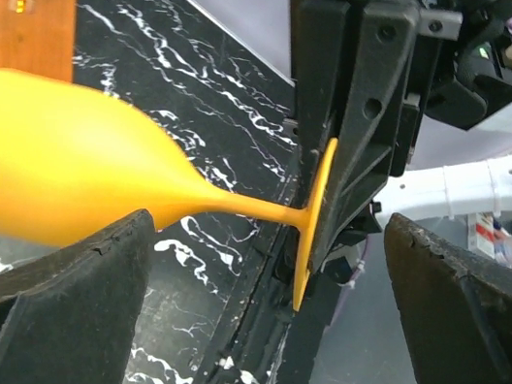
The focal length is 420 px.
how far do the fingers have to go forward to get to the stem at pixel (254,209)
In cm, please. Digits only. 2.4
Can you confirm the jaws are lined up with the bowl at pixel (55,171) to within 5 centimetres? No
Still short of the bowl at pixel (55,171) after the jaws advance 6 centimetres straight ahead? No
